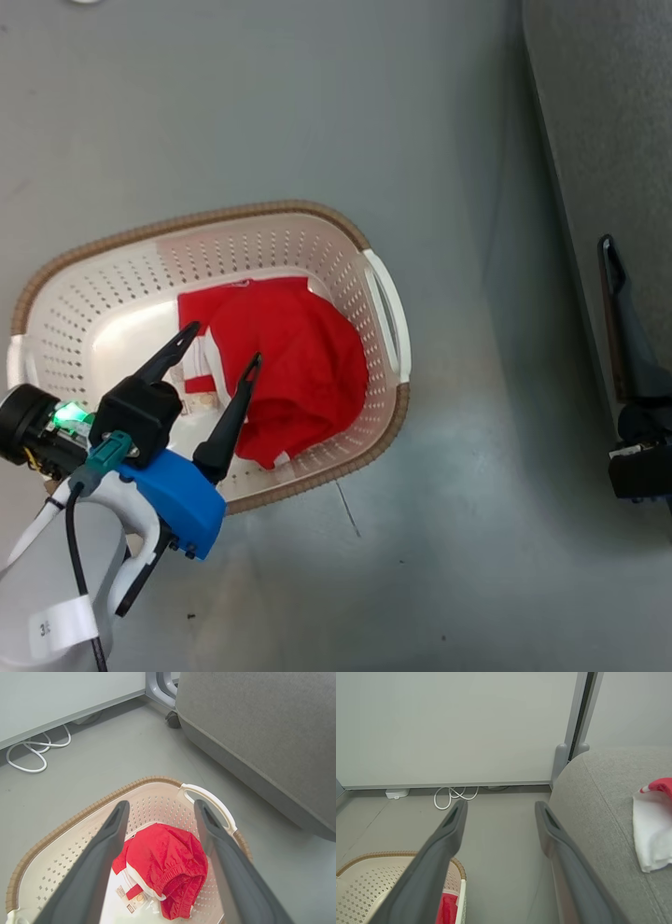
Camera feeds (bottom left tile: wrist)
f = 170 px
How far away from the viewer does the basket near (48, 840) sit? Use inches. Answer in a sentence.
Seen from the camera, the basket near (48, 840) lies at a depth of 9.1 inches.
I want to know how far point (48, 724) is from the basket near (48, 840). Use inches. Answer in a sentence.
Measured in 3D, the distance from point (48, 724) to the basket near (48, 840) is 16.2 inches.
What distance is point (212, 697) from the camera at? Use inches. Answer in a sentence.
The distance from the camera to point (212, 697) comes out to 14.7 inches.
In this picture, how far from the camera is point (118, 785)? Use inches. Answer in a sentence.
From the viewpoint of this photo, point (118, 785) is 18.7 inches away.
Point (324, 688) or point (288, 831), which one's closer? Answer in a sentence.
Between point (288, 831) and point (324, 688), the one that comes first in depth is point (324, 688).
